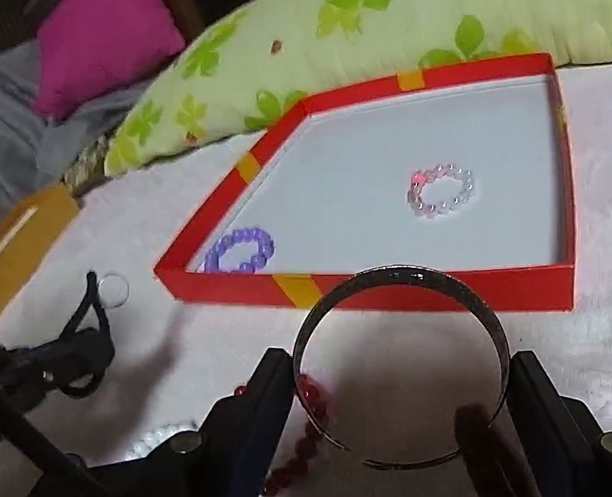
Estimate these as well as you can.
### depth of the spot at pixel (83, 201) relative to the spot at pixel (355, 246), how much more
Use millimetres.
414 millimeters, approximately.

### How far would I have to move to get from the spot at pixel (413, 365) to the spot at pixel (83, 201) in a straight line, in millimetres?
About 671 millimeters apart.

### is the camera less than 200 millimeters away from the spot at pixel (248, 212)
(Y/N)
N

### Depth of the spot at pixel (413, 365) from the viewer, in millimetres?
Its depth is about 191 millimeters.

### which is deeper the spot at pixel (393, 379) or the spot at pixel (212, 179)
Looks like the spot at pixel (212, 179).

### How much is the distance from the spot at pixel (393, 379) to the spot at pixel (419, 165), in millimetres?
Close to 172 millimeters.

